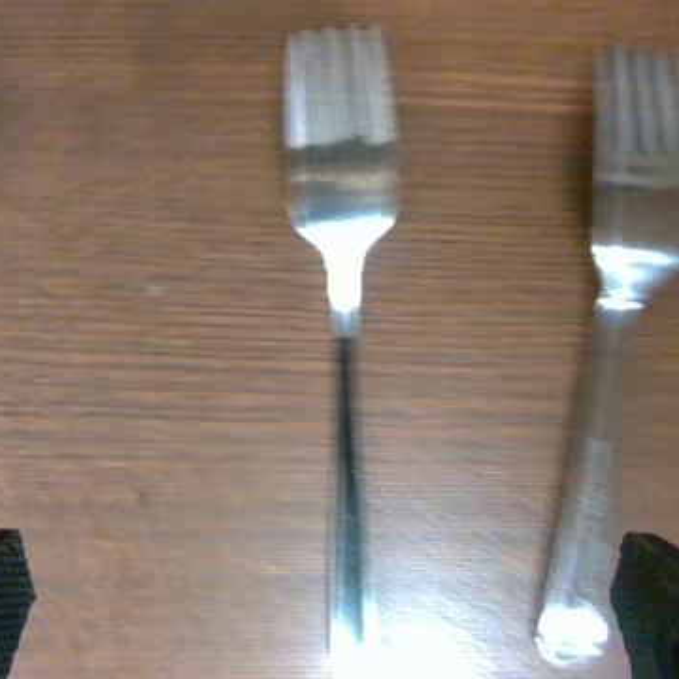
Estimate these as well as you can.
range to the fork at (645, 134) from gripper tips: 14.8 cm
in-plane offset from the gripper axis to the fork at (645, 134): right by 9.1 cm; up by 5.2 cm
